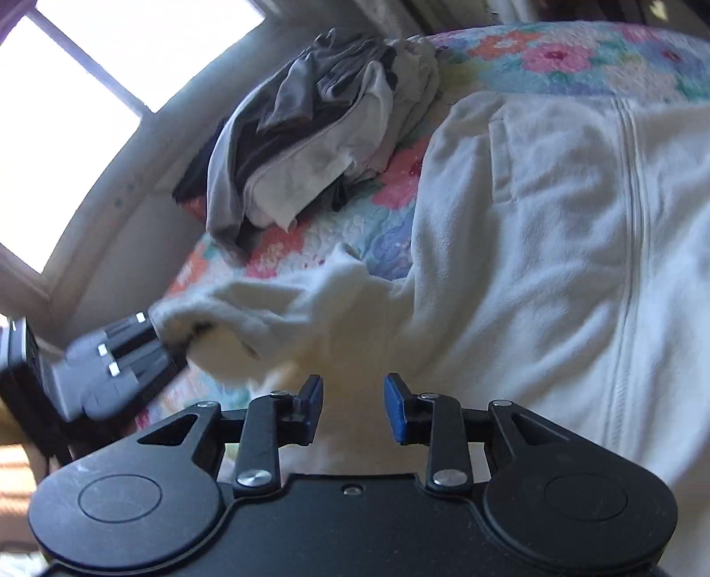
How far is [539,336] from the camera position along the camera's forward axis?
0.24 metres

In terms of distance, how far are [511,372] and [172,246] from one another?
114.9 cm

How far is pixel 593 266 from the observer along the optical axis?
0.23 m

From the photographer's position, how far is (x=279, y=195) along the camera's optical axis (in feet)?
1.65

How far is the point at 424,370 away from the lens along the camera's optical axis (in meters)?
0.29

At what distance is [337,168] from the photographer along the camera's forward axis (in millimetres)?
473

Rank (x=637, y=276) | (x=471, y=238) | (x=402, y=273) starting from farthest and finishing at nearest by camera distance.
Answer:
(x=402, y=273)
(x=471, y=238)
(x=637, y=276)

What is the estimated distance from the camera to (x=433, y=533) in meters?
0.04

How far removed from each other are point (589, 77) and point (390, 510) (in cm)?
62.7

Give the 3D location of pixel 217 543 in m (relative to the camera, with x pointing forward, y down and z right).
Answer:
(0.040, 0.037, -0.022)

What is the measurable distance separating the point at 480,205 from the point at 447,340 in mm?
154

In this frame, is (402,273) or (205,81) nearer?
(402,273)

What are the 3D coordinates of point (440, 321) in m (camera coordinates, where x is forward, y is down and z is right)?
(0.288, 0.012, 0.077)

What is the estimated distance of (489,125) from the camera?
367 millimetres

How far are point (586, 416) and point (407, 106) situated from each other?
50.2 cm

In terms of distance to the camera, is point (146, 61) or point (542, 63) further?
point (146, 61)

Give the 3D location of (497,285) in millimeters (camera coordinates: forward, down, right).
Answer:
(283, -21, 131)

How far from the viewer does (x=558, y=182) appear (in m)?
0.28

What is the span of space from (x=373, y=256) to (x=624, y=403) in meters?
0.33

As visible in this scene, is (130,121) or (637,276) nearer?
(637,276)

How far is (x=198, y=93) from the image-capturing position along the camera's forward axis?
939mm

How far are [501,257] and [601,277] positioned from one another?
0.328 feet

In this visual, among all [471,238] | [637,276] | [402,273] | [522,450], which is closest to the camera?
[522,450]
